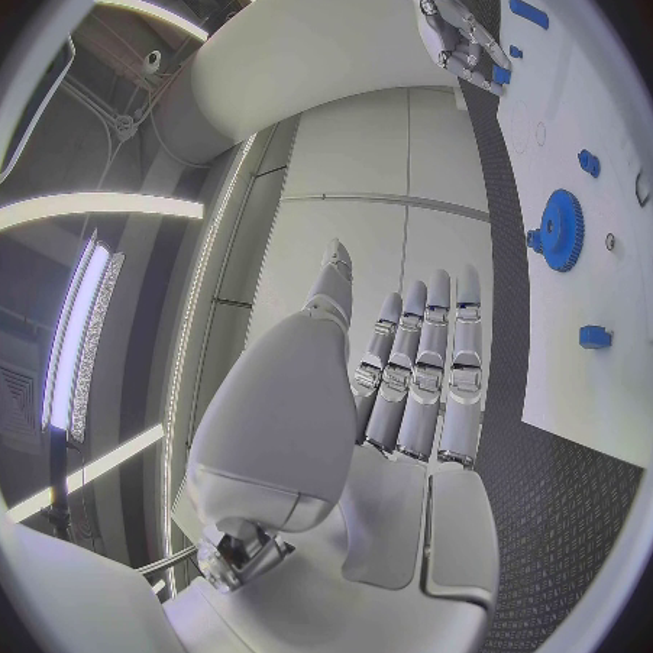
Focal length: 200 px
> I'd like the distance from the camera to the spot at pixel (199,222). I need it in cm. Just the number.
144
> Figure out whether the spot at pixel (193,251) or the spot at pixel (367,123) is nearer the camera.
spot at pixel (367,123)
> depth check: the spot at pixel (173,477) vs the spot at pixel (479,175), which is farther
spot at pixel (173,477)
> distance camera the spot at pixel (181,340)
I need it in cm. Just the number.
141
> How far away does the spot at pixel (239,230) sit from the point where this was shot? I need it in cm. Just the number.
177
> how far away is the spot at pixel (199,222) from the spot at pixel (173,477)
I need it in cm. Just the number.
199
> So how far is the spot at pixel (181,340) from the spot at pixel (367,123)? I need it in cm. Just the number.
197
